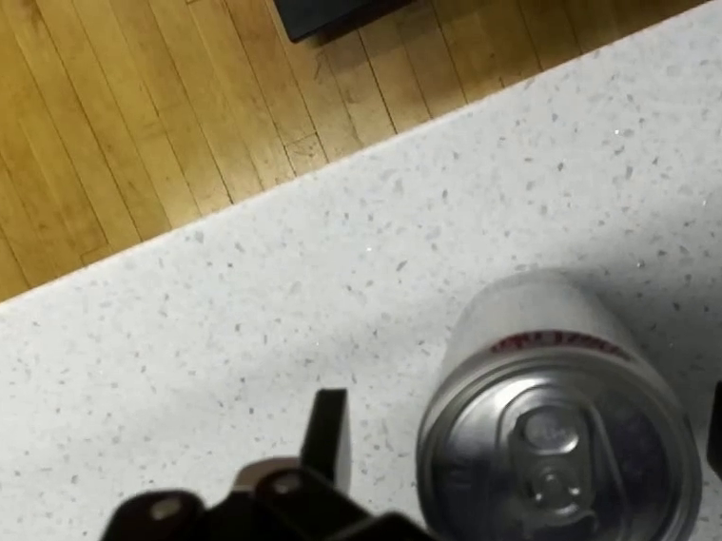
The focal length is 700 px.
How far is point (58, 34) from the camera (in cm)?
111.1
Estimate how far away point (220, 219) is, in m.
0.237
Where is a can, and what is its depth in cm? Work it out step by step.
Location: (557, 454)
Edges: (419, 427), (683, 411)
Size in the image = sqrt((683 - 419)^2 + (427 - 411)^2) = 264 px
Real size: about 5.1 cm
Distance = focal length * real size / size in the image = 700 * 5.1 / 264 = 13.5 cm
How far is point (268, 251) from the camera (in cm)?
23.7
